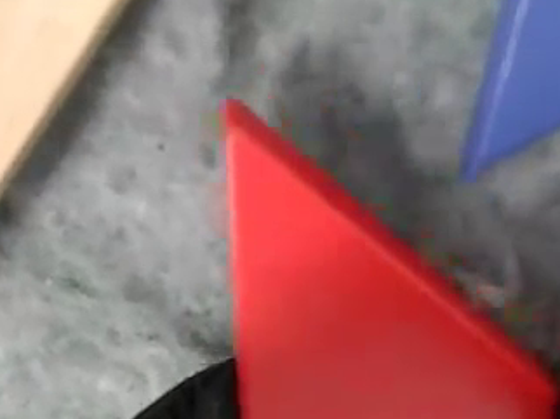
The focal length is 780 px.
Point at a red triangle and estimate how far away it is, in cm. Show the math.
Position in the image: (385, 397)
Edge pixels: (238, 370), (519, 351)
Size in pixels = √((519 - 238)² + (370 - 351)²) = 282 px
Real size ≈ 3.8 cm
Distance = focal length · real size / size in pixels = 780 · 3.8 / 282 = 10.5 cm
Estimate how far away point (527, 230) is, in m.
0.101
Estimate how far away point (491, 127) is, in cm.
8.6
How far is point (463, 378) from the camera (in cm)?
10.5
